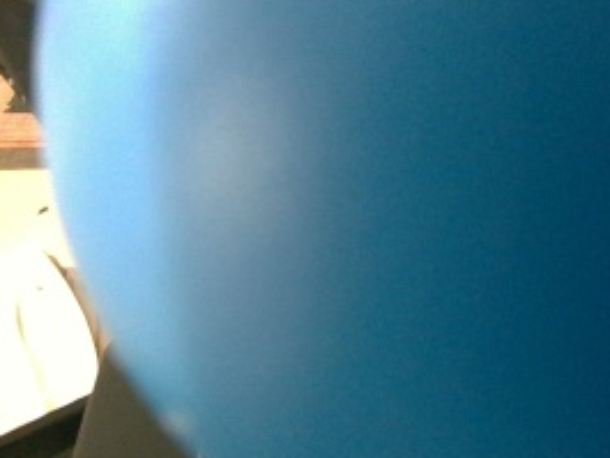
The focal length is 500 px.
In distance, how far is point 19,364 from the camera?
0.38m

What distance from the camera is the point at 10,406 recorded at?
1.166ft

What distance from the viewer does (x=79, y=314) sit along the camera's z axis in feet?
1.38

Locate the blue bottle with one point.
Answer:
(473, 226)

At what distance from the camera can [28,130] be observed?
1.57m

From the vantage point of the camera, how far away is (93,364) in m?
0.40

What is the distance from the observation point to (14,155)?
149.9 centimetres

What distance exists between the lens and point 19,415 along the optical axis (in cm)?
35.5

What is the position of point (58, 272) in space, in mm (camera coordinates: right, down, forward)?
(-203, 36, 442)

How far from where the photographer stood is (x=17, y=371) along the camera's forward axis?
14.63 inches
